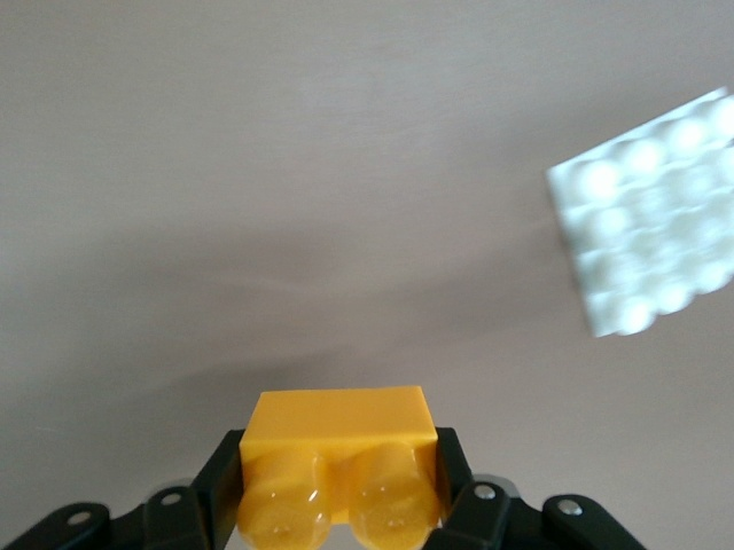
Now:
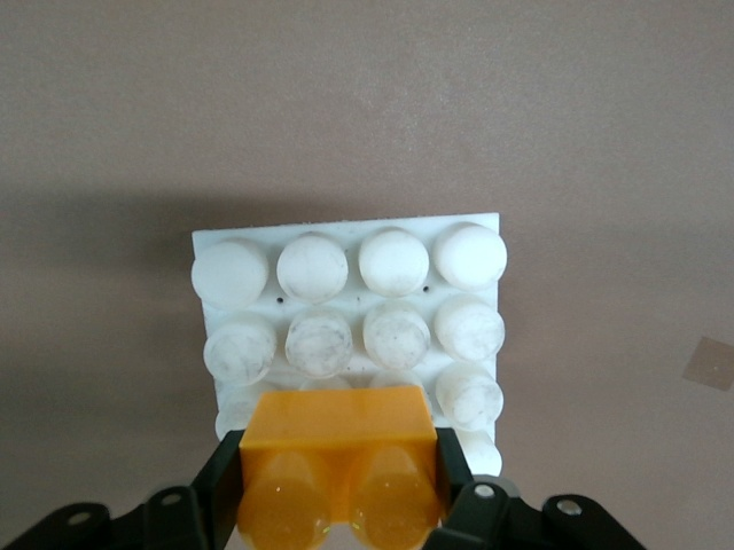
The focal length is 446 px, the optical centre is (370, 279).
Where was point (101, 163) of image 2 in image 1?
[492, 144]
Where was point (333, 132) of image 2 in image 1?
[616, 74]
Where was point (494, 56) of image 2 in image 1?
out of view
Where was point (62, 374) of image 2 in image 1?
[490, 293]
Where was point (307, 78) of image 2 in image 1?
[596, 45]
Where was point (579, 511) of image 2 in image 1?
on the gripper
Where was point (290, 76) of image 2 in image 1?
[586, 47]
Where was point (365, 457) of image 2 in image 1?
moved
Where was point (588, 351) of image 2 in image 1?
out of view
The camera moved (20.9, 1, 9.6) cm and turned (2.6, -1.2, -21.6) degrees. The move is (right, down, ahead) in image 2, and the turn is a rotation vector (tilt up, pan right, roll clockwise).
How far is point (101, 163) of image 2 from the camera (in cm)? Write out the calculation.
Same point in image 1: (492, 144)
Lens distortion: small
With the camera's turn undone = (492, 144) rotated by (-2.6, 1.2, 21.6) degrees = (538, 220)
Disparity in x = 538 - 101 = 437 px
Pixels from centre = 538 - 370 = 168 px
Depth = (focal length * move right - pixels from centre * move ahead) / disparity = (446 * 20.9 - 168 * 9.6) / 437 = (9321.4 - 1612.8) / 437 = 7708.6 / 437 = 17.6 cm
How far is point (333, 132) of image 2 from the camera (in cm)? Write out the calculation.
Same point in image 1: (616, 74)
Lens distortion: small
With the camera's turn undone = (616, 74) rotated by (-2.6, 1.2, 21.6) degrees = (679, 201)
Disparity in x = 679 - 333 = 346 px
Pixels from centre = 679 - 370 = 309 px
Depth = (focal length * move right - pixels from centre * move ahead) / disparity = (446 * 20.9 - 309 * 9.6) / 346 = (9321.4 - 2966.4) / 346 = 6355 / 346 = 18.4 cm
